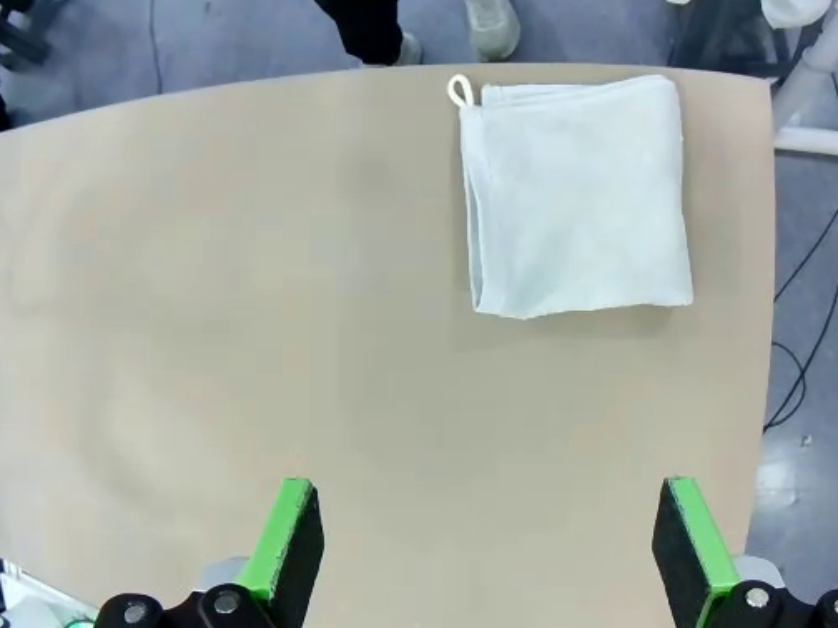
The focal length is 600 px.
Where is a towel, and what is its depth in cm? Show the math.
Location: (571, 166)
Edge pixels: (465, 199), (681, 180)
Apparent size = √((681 − 465)² + (199 − 180)²) = 217 px
Actual size ≈ 16.6 cm
Distance from the camera = focal length × actual size ÷ apparent size = 600 × 16.6 ÷ 217 = 45.9 cm
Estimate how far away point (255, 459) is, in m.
0.531
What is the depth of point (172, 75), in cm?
158.5
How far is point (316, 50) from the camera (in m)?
1.477
